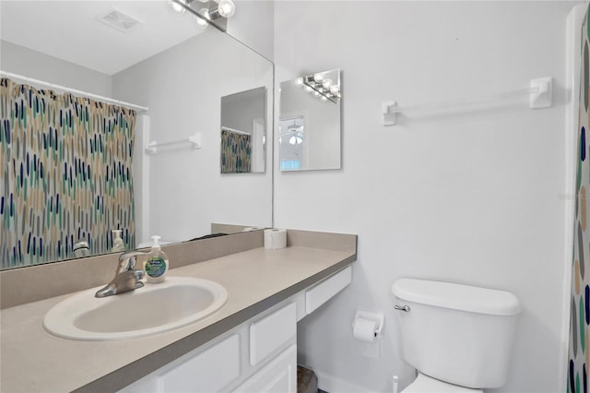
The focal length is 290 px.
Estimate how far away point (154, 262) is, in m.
1.05
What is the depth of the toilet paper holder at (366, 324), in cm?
151.9
